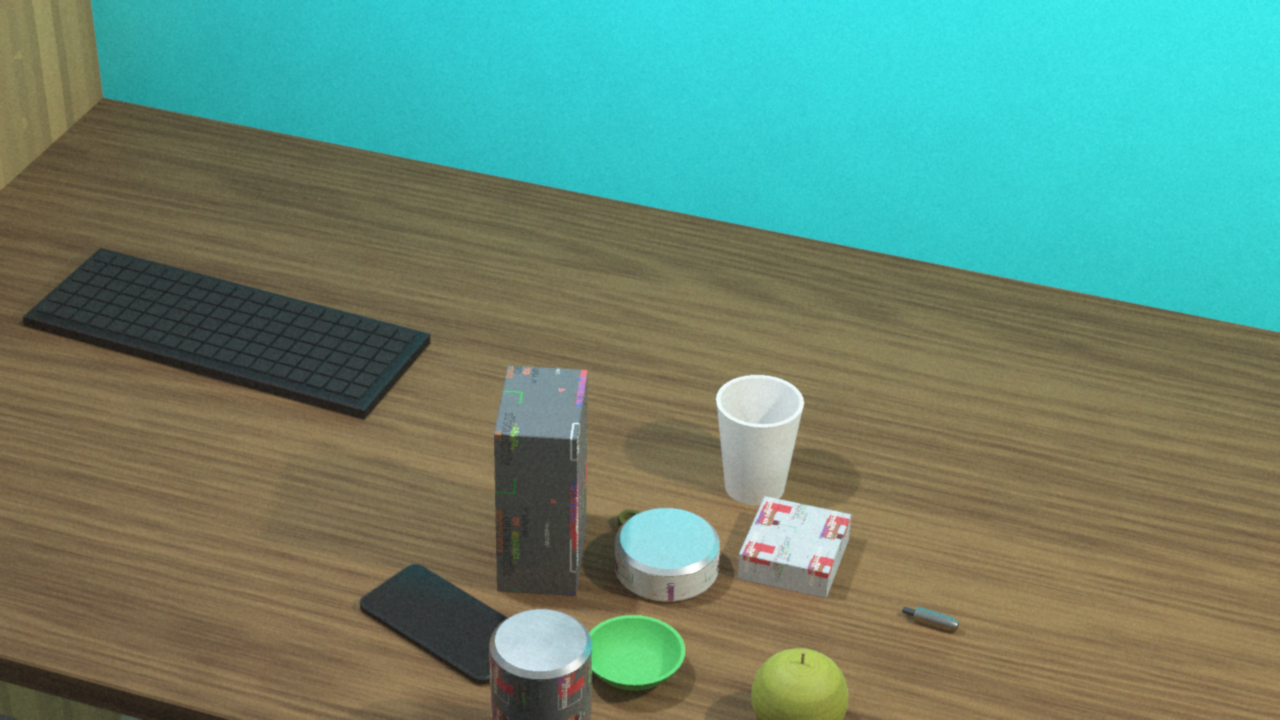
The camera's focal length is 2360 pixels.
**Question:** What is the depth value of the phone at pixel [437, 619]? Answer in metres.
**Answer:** 1.87

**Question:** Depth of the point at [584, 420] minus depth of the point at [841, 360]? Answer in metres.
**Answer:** -0.30

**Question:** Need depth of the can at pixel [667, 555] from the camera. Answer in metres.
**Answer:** 1.90

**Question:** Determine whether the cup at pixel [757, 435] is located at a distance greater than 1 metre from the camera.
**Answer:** Yes

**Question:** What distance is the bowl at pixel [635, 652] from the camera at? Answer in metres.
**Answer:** 1.85

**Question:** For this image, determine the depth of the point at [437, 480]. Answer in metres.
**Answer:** 2.03

